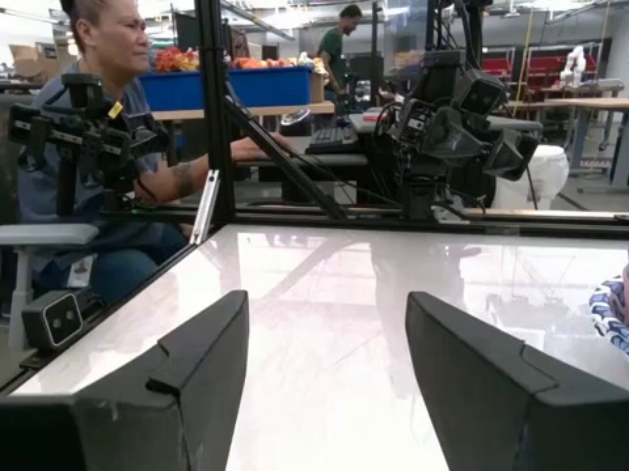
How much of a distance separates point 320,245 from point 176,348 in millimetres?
638

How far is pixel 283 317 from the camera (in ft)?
1.602

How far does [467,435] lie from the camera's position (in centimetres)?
7.7

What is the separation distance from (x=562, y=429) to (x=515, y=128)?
2.055 ft

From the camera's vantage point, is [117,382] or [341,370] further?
[341,370]

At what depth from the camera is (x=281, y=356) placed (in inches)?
16.43

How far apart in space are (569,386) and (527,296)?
1.714 ft

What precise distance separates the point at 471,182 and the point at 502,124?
0.309 ft

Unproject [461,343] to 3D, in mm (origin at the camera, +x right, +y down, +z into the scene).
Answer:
(26, 19, 77)

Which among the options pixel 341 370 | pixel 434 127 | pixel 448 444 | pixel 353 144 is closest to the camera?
pixel 448 444

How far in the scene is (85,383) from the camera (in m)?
0.385

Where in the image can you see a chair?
(41, 236)

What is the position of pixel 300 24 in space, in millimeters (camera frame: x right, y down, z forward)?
(-148, -2170, 4305)

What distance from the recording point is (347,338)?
0.446 metres

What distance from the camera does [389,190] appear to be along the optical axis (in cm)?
102.1

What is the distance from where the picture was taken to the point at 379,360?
409 mm

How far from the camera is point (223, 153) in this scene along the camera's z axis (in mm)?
756

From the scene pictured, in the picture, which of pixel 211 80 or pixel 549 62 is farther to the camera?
pixel 549 62
